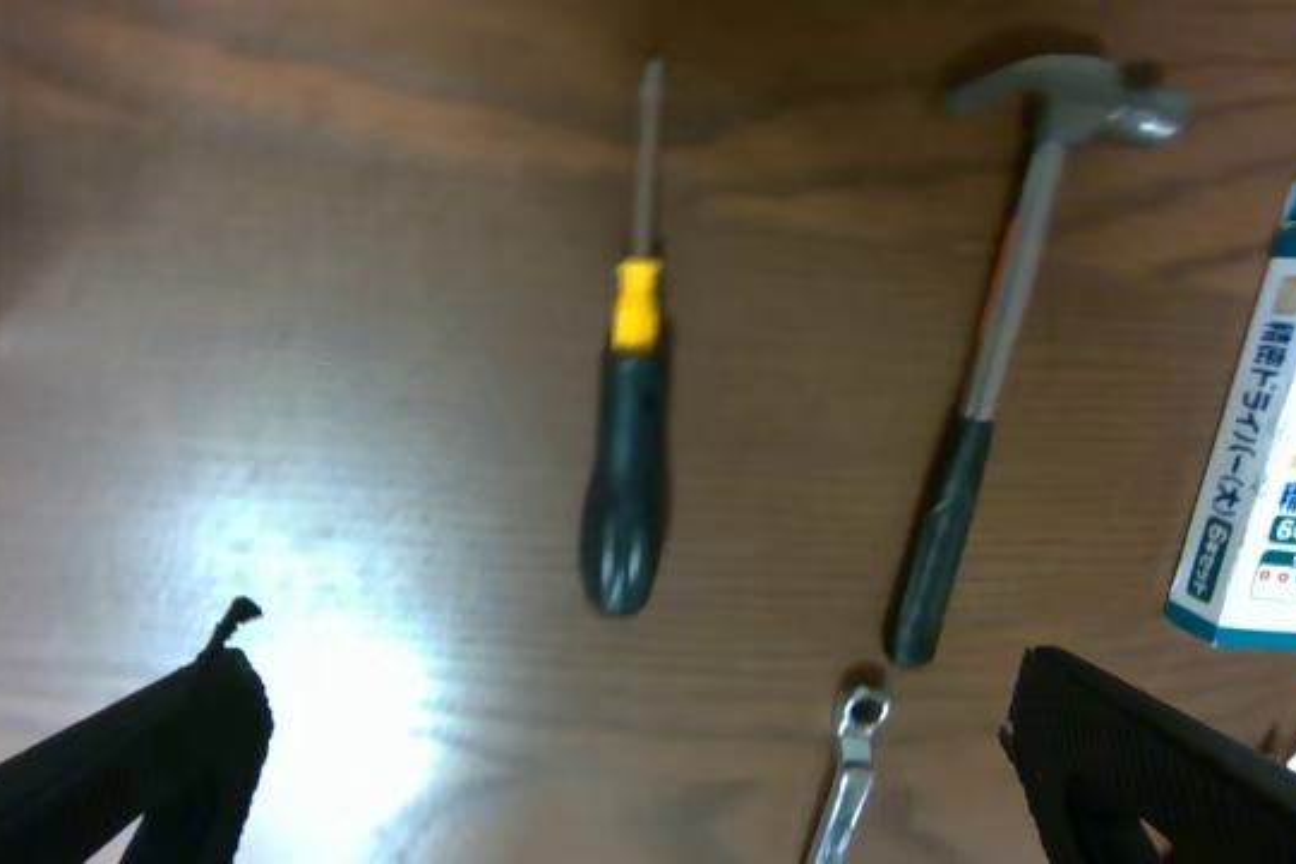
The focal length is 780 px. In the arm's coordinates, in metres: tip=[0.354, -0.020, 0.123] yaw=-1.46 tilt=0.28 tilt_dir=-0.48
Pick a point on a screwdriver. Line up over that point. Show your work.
Screwdriver: at (625, 493)
Going straight down, the gripper lands at: (559, 459)
Error right in the picture ≈ 0.017 m
Error up in the picture ≈ -0.005 m
Picture right, in the arm's axes = (cos(yaw), sin(yaw)) = (cos(-1.46), sin(-1.46)) = (0.111, -0.994)
Picture up, in the arm's axes = (-sin(yaw), cos(yaw)) = (0.994, 0.111)
Move = error right * picture right + error up * picture up = 0.017 * (0.111, -0.994) + (-0.005) * (0.994, 0.111) = (-0.003, -0.017) m
Target = tip + move = (0.354, -0.020) + (-0.003, -0.017) = (0.351, -0.037) m
Length of the move = sqrt((-0.003)^2 + (-0.017)^2) = 0.017 m
Lined up already (within 0.02 m)? 0.017 < 0.02, so yes
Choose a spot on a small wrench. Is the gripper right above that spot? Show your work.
Small wrench: at (865, 706)
Going straight down, the gripper lands at: (559, 459)
Error right in the picture ≈ 0.099 m
Error up in the picture ≈ -0.086 m
Picture right, in the arm's axes = (cos(yaw), sin(yaw)) = (cos(-1.46), sin(-1.46)) = (0.111, -0.994)
Picture up, in the arm's axes = (-sin(yaw), cos(yaw)) = (0.994, 0.111)
Move = error right * picture right + error up * picture up = 0.099 * (0.111, -0.994) + (-0.086) * (0.994, 0.111) = (-0.074, -0.108) m
Target = tip + move = (0.354, -0.020) + (-0.074, -0.108) = (0.280, -0.128) m
Length of the move = sqrt((-0.074)^2 + (-0.108)^2) = 0.131 m
Lined up (within 0.02 m)? 0.131 >= 0.02, so no
